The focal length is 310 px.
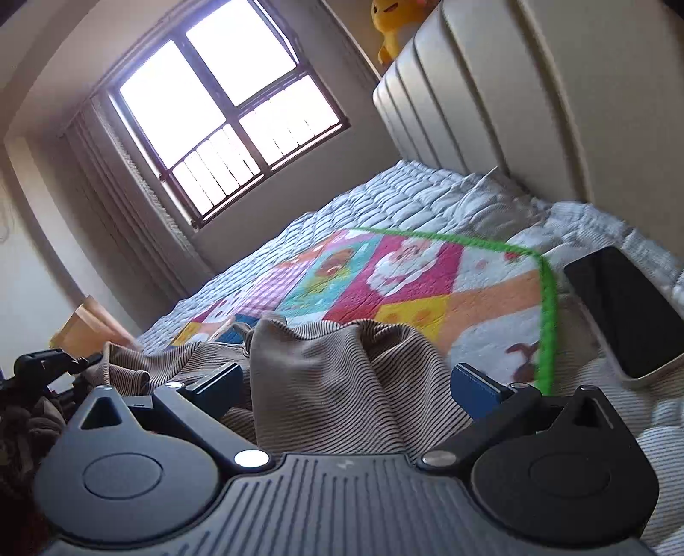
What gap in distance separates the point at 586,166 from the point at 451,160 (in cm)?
44.8

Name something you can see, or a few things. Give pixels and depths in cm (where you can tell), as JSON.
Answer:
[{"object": "padded headboard", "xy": [514, 84], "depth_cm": 27.9}, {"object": "colourful cartoon play mat", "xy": [410, 273], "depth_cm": 37.9}, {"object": "quilted bedding", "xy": [427, 202], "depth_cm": 58.8}, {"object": "window", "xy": [226, 119]}, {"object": "dark phone", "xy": [628, 312]}]

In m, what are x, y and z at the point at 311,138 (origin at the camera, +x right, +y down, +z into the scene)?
(-0.230, -1.021, 1.972)

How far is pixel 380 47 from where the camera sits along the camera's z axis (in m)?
0.988

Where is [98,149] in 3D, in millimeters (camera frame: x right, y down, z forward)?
(-1864, -1063, 1694)

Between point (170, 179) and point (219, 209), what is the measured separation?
49.1cm

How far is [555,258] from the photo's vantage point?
25.7 centimetres

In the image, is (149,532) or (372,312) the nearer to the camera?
(149,532)

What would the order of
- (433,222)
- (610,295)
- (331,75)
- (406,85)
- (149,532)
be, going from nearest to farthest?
(149,532), (610,295), (433,222), (406,85), (331,75)

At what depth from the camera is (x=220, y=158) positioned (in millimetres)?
2011

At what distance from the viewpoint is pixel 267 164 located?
2036mm

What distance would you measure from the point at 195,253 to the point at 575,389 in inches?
92.49

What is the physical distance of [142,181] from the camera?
1.898 m

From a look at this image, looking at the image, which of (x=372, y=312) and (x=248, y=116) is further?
(x=248, y=116)

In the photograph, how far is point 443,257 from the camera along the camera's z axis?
0.356m

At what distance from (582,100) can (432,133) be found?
0.523 metres

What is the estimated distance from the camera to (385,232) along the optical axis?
55.0 cm

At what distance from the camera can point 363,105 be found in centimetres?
177.9
